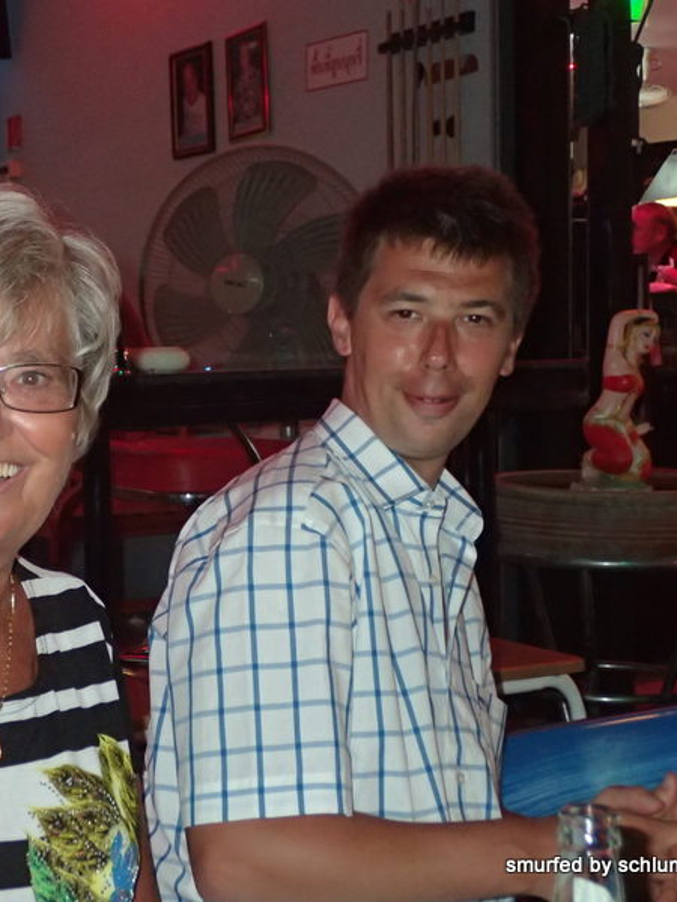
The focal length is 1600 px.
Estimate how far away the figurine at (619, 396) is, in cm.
268.0
